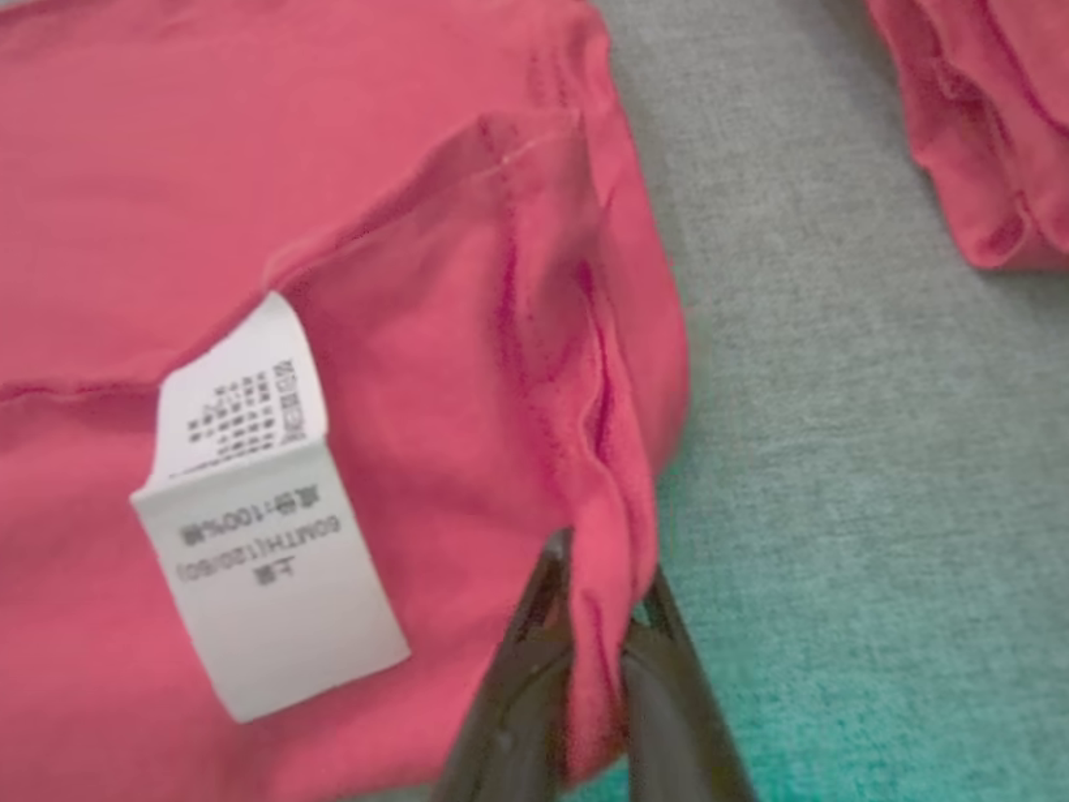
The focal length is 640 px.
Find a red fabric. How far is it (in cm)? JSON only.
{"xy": [154, 148], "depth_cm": 14.9}
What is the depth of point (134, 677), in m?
0.10
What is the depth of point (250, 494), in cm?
8.7
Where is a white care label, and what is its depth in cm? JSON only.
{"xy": [241, 500], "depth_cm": 8.7}
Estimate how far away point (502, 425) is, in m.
0.10
